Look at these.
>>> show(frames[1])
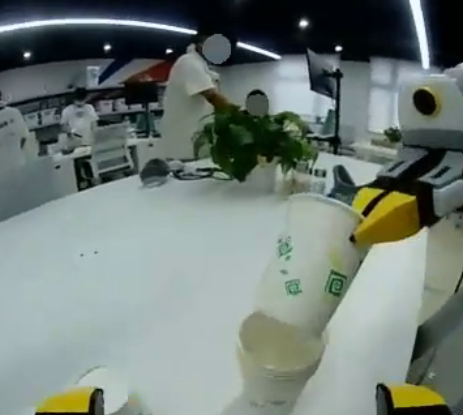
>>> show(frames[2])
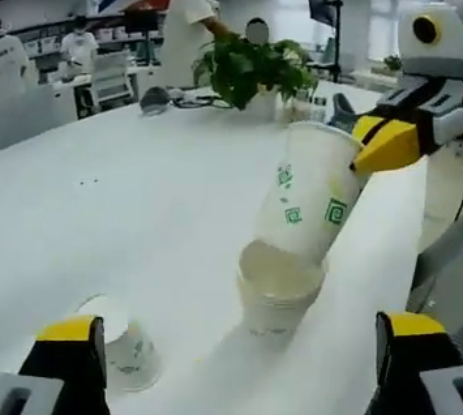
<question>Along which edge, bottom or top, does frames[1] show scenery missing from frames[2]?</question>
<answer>top</answer>
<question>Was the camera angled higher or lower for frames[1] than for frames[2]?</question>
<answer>higher</answer>
